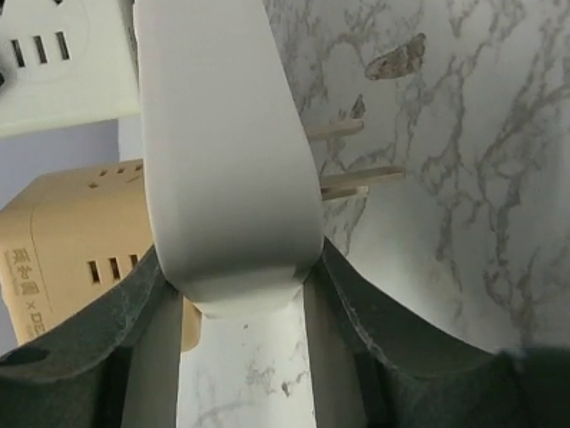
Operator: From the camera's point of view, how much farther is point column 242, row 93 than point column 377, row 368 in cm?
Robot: 5.0 centimetres
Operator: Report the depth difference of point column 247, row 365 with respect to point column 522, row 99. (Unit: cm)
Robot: 16.8 centimetres
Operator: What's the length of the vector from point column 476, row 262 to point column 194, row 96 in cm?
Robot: 7.2 centimetres
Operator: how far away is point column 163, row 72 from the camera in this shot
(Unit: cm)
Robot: 12.1 centimetres
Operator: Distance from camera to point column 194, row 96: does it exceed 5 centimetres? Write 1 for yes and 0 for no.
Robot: 1
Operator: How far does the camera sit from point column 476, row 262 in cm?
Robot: 12.7 centimetres
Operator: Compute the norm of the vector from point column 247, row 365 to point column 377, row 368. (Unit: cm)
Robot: 21.8 centimetres
